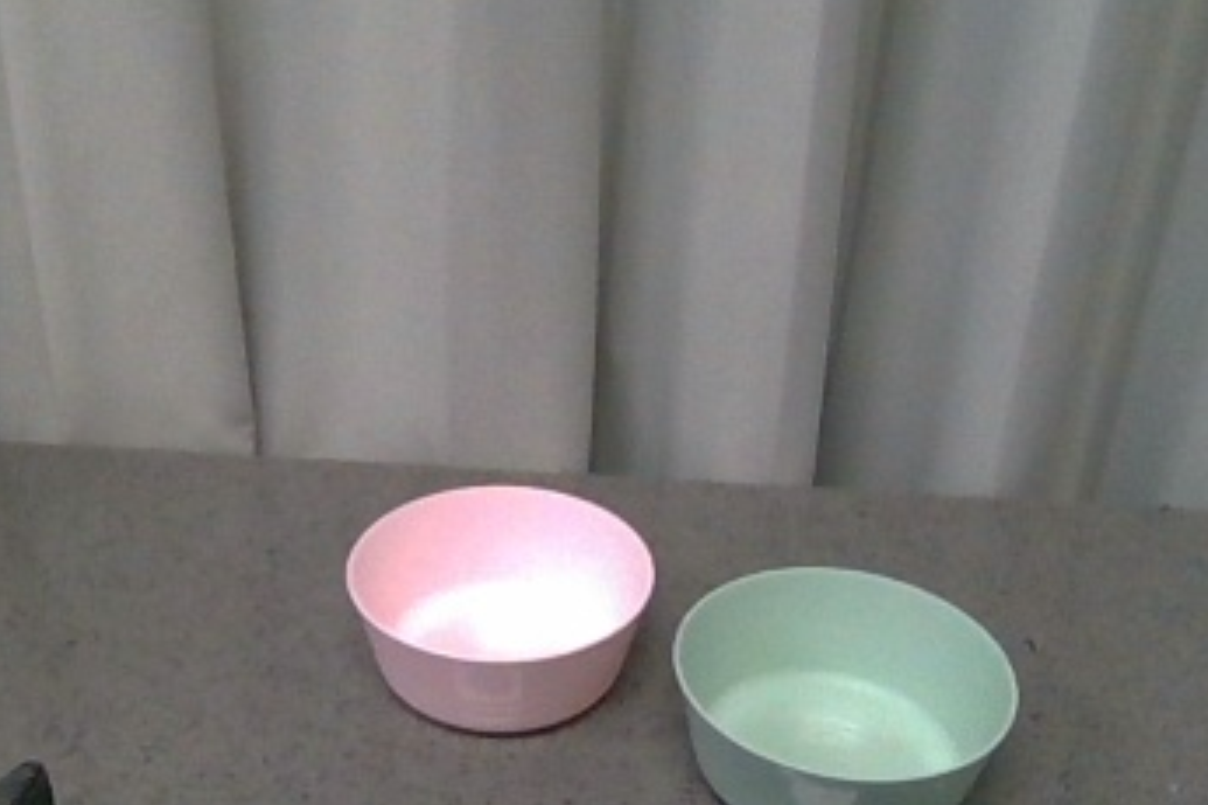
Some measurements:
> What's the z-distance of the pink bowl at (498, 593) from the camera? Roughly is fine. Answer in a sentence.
From where the picture was taken, the pink bowl at (498, 593) is about 60cm away.
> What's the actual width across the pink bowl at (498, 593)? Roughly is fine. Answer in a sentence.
Measured across, the pink bowl at (498, 593) comes to 11cm.
